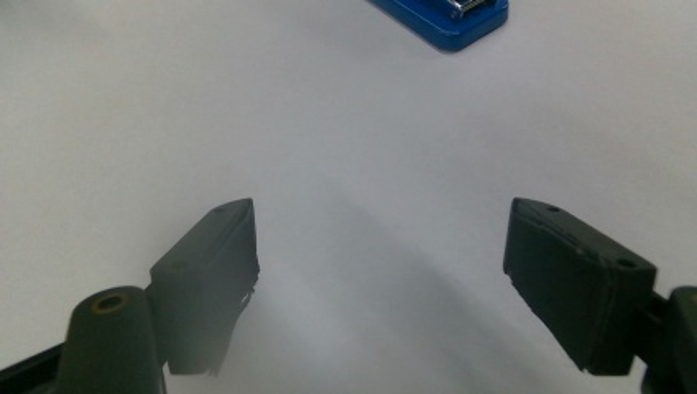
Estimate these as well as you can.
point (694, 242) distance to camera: 13.5 cm
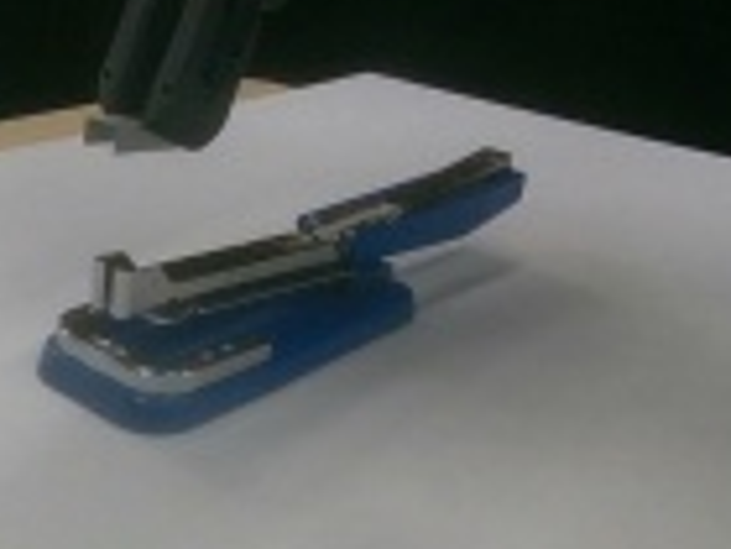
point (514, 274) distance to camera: 46.1 cm
